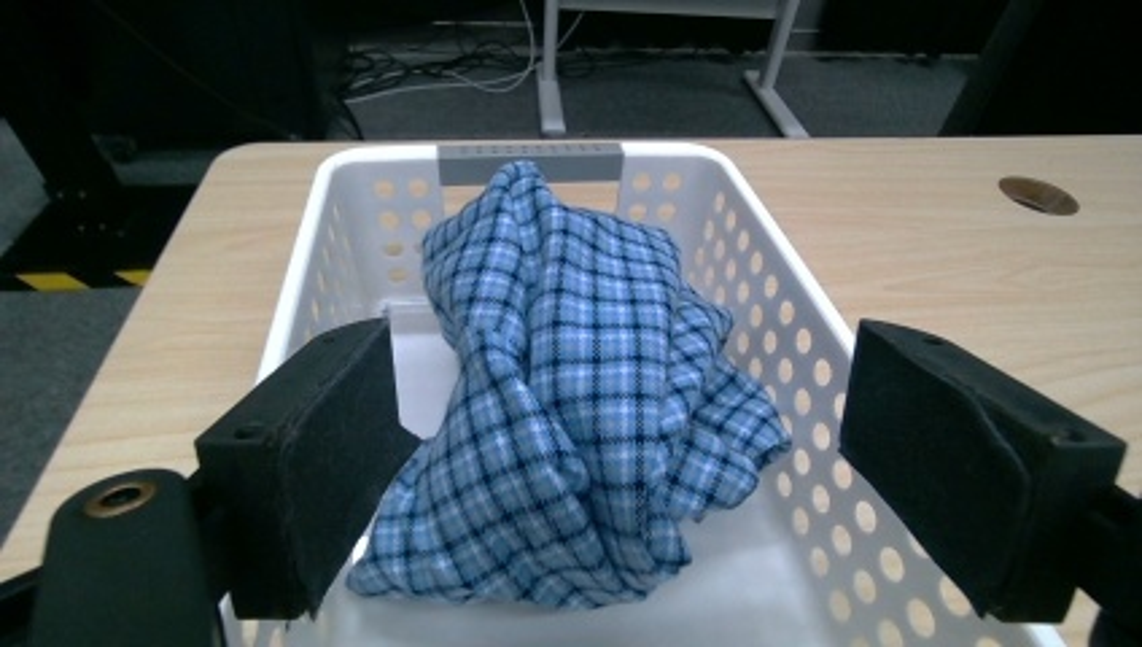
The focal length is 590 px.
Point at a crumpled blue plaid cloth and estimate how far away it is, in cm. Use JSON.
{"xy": [580, 392], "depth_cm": 14.7}
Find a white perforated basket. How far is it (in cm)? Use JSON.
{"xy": [338, 230], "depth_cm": 22.9}
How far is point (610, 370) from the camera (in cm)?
14.8
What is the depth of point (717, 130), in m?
1.785
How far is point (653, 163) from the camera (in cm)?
25.6
